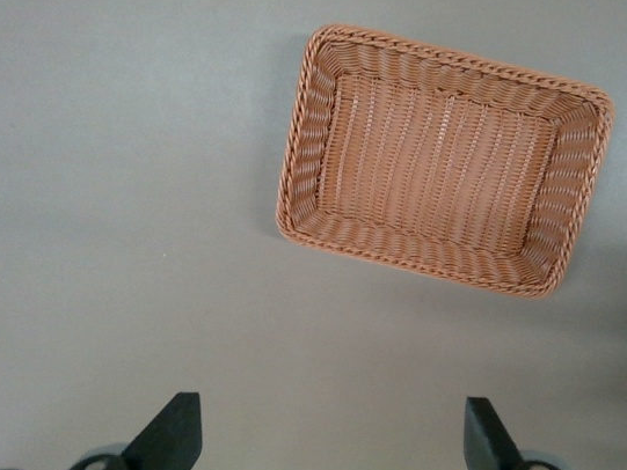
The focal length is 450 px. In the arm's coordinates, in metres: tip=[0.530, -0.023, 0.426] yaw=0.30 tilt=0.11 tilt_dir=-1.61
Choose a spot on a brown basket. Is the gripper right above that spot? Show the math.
Brown basket: at (439, 162)
Spot straight below the gripper: (364, 242)
Error right in the image ≈ 0.095 m
Error up in the image ≈ 0.094 m
Image right, in the arm's axes = (cos(yaw), sin(yaw)) = (cos(0.30), sin(0.30)) = (0.955, 0.296)
Image up, in the arm's axes = (-sin(yaw), cos(yaw)) = (-0.296, 0.955)
Move = error right × image right + error up × image up = 0.095 × (0.955, 0.296) + 0.094 × (-0.296, 0.955) = (0.063, 0.118) m
Goal = tip + move = (0.530, -0.023) + (0.063, 0.118) = (0.593, 0.095) m
Distance to move = √(0.063² + 0.118²) = 0.134 m
Lined up (within 0.02 m)? 0.134 ≥ 0.02, so no
